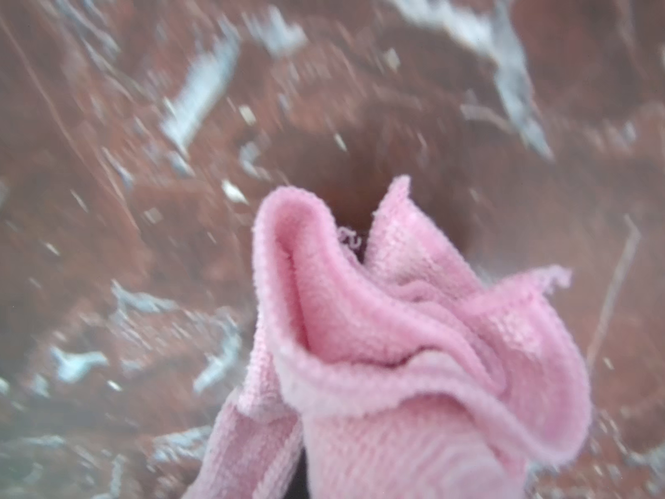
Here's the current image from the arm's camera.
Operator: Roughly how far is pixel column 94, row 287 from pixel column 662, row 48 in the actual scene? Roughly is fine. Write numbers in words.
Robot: One hundred eighty-eight millimetres
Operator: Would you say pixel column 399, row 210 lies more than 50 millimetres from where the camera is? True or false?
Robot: True
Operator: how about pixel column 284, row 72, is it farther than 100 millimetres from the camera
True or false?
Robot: False
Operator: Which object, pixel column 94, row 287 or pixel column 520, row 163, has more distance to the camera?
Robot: Pixel column 94, row 287
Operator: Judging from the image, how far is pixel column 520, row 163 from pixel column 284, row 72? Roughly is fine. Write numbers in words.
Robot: Seventy-two millimetres
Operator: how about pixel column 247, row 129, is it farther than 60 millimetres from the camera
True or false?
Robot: True
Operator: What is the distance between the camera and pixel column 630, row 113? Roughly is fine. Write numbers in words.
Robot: Seventy millimetres
